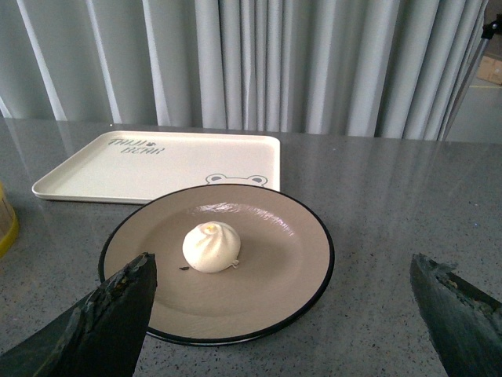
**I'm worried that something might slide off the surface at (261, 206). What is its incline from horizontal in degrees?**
36°

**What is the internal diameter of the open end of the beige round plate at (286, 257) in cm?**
20 cm

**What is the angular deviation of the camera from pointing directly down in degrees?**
60°

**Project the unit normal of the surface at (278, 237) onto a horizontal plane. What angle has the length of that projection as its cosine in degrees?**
64°

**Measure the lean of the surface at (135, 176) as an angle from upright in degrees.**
90°

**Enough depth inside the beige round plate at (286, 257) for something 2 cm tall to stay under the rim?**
yes

